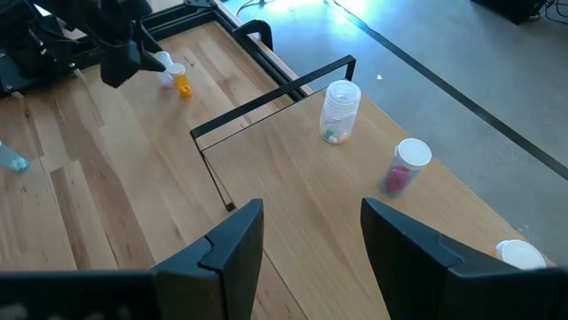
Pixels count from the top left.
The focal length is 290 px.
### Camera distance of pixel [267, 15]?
2.16m

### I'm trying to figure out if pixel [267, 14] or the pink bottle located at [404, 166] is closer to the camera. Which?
the pink bottle located at [404, 166]

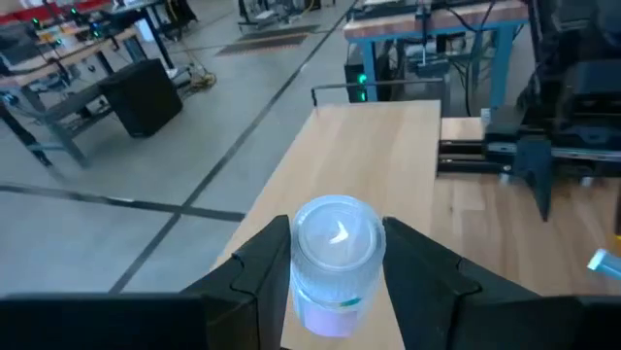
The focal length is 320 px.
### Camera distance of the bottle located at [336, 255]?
0.10m

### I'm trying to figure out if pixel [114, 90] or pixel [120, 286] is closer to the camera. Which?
pixel [120, 286]

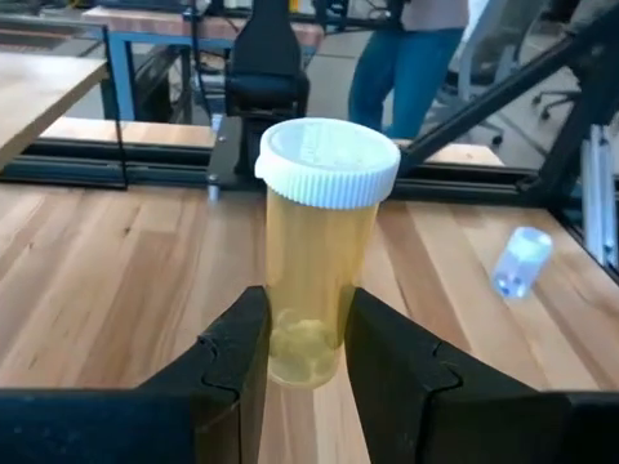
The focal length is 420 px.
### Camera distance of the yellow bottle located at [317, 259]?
0.09m

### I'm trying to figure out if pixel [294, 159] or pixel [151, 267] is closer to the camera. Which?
pixel [294, 159]

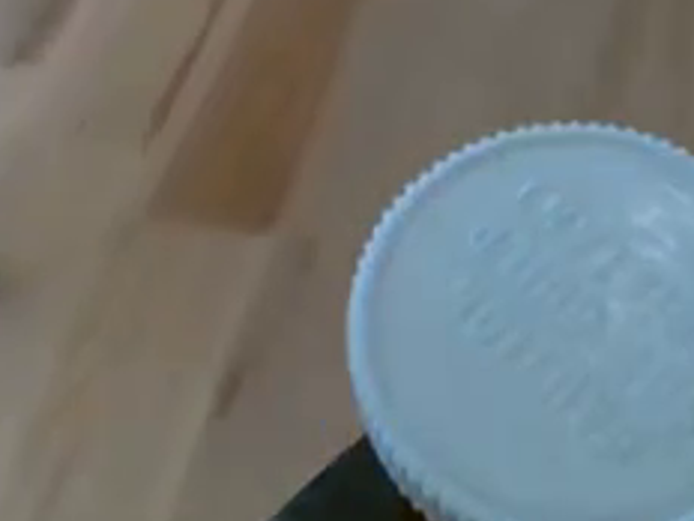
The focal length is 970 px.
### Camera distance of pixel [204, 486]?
0.24m

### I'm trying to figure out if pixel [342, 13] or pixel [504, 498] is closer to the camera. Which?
pixel [504, 498]

